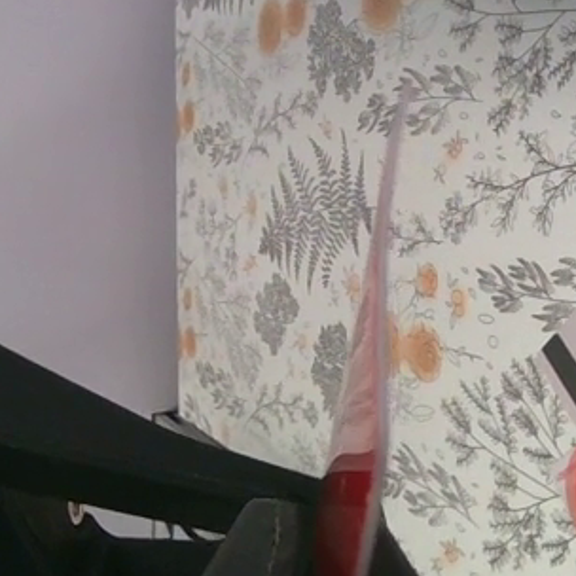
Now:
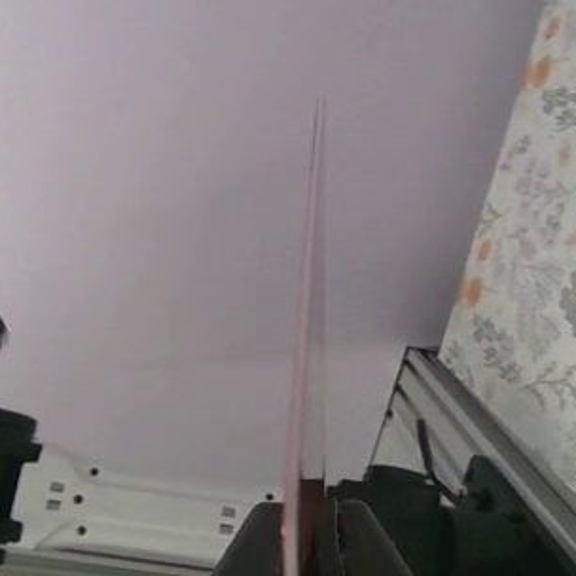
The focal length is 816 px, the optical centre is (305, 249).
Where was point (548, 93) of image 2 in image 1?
[198, 135]
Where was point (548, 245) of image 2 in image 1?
[232, 276]
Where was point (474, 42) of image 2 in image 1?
[124, 104]
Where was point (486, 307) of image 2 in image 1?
[202, 353]
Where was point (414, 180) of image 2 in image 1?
[106, 251]
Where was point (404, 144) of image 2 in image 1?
[85, 219]
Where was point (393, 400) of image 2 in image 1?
hidden
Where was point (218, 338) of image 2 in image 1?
out of view
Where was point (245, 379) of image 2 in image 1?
out of view
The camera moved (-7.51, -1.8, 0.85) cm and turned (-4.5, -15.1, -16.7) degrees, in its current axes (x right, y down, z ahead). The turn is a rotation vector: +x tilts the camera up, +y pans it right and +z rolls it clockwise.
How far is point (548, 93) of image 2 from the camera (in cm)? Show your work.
Same point in image 1: (198, 135)
Lens distortion: small
Corrected for the turn = (198, 135) rotated by (4.5, 15.1, 16.7) degrees = (459, 74)
Parallax in x = 459 - 548 = -89 px
Pixels from centre = 459 - 305 = 154 px
Depth = (focal length × move right - pixels from centre × move ahead) / parallax = (816 × (-7.51) - 154 × 0.85) / (-89) = (-6128.16 - 130.9) / (-89) = -6259.06 / (-89) = 70.3 cm
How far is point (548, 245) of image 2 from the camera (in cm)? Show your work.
Same point in image 1: (232, 276)
Lens distortion: small
Corrected for the turn = (232, 276) rotated by (4.5, 15.1, 16.7) degrees = (450, 222)
Parallax in x = 450 - 548 = -98 px
Pixels from centre = 450 - 305 = 145 px
Depth = (focal length × move right - pixels from centre × move ahead) / parallax = (816 × (-7.51) - 145 × 0.85) / (-98) = (-6128.16 - 123.25) / (-98) = -6251.41 / (-98) = 63.8 cm
